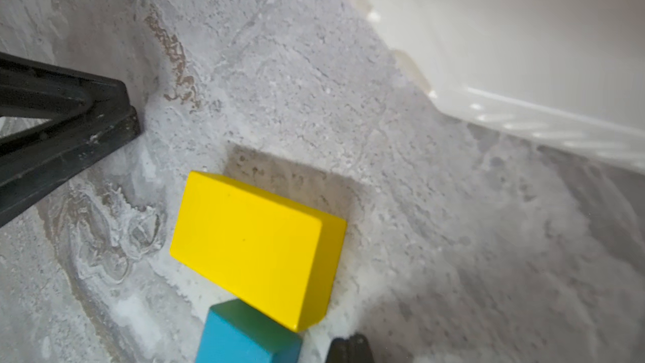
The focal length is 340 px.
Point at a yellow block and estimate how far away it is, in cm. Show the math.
Position in the image: (254, 239)
Edge pixels: (238, 297), (275, 195)
Span in pixels = sqrt((275 - 238)^2 + (297 - 195)^2) = 109 px
True span ≈ 3.1 cm
Distance from the camera = focal length * true span / span in pixels = 340 * 3.1 / 109 = 9.7 cm
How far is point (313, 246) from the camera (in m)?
0.094
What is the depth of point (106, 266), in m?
0.169
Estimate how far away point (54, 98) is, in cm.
13.8
